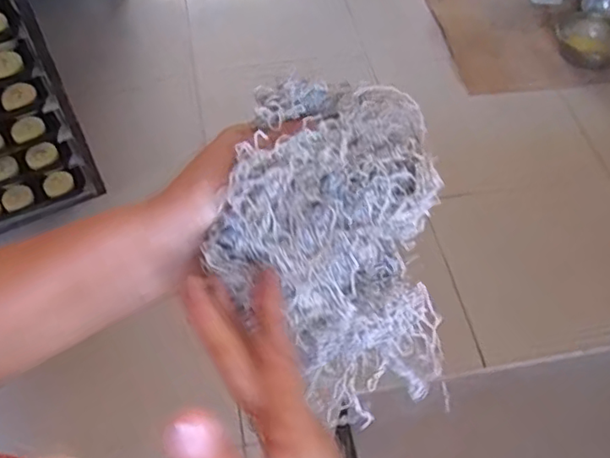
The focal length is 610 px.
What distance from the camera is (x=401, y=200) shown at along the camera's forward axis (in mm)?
354

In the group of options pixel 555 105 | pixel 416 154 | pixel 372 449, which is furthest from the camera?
pixel 555 105

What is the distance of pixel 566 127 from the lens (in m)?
2.018

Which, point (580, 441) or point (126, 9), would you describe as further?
point (126, 9)

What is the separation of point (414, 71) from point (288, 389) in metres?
2.078

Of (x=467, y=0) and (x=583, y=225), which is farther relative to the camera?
(x=467, y=0)

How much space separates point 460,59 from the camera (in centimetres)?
224.4

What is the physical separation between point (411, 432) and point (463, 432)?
0.043m

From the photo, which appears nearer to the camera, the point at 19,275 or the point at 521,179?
the point at 19,275

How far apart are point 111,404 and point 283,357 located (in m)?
1.251

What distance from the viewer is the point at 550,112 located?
2.065 metres

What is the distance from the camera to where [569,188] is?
183.2 cm

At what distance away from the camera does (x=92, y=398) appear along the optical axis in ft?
4.540

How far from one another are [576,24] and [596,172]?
711 millimetres

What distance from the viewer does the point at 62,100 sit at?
4.415ft

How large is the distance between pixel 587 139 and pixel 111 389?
1.631 m

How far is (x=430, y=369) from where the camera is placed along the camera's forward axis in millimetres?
381

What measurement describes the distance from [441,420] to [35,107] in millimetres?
1170

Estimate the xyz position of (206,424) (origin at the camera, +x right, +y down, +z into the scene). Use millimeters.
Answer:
(-36, 72, 222)

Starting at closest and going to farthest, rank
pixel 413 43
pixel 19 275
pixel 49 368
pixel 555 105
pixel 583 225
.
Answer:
pixel 19 275, pixel 49 368, pixel 583 225, pixel 555 105, pixel 413 43

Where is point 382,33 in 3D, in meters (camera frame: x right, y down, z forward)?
(0.301, -0.762, 2.361)

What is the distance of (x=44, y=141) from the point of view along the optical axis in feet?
4.630

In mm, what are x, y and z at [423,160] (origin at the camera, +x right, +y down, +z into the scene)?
(70, -41, 359)
